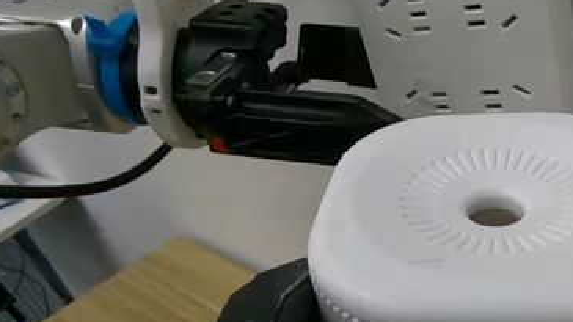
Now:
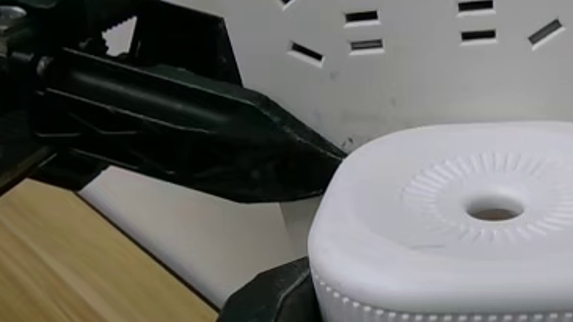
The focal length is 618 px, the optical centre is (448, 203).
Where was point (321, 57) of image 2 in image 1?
[400, 35]
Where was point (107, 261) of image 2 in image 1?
hidden
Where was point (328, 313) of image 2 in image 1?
on the gripper
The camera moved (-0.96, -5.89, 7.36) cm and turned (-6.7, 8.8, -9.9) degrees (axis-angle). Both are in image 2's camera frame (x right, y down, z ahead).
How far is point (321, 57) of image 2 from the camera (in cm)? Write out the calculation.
Match in image 1: (400, 35)
Lens distortion: small
Corrected for the turn = (400, 35) rotated by (6.7, -8.8, 9.9) degrees = (337, -65)
Disparity in y = -65 - 57 = -122 px
Pixels from centre = -65 - 203 = -268 px
Depth = (focal length * move down - pixels from centre * move ahead) / disparity = (618 * (-5.89) - (-268) * 7.36) / (-122) = (-3640.02 - (-1972.48)) / (-122) = -1667.54 / (-122) = 13.7 cm
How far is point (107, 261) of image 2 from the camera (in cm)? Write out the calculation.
Match in image 1: hidden, so can't triangulate
Estimated depth ≈ 47.8 cm
